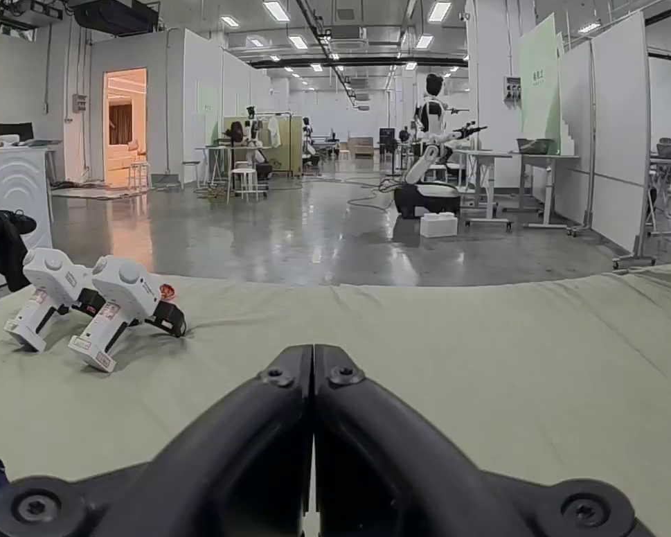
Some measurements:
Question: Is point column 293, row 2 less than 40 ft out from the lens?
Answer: yes

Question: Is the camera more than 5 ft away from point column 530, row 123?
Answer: yes

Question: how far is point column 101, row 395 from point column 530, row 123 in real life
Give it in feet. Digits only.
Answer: 14.6

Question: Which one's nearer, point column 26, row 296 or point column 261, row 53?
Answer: point column 26, row 296

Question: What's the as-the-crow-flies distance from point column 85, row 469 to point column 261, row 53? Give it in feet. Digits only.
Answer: 26.4

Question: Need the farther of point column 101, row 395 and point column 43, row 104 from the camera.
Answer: point column 43, row 104

